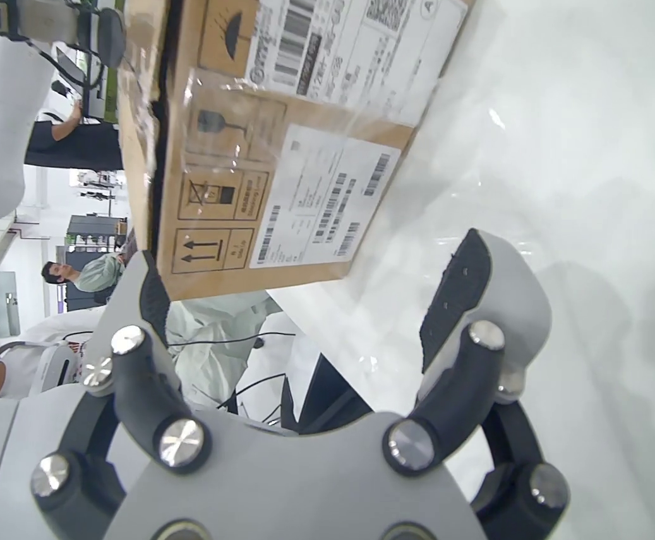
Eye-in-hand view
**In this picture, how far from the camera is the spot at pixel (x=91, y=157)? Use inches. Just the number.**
61.3

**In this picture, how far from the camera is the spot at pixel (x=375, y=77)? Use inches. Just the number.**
6.6

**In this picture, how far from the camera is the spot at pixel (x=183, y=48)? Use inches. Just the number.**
4.4

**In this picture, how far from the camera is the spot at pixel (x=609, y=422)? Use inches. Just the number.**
5.6

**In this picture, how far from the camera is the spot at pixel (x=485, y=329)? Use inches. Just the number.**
3.1

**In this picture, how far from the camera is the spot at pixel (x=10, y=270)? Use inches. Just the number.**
163.5

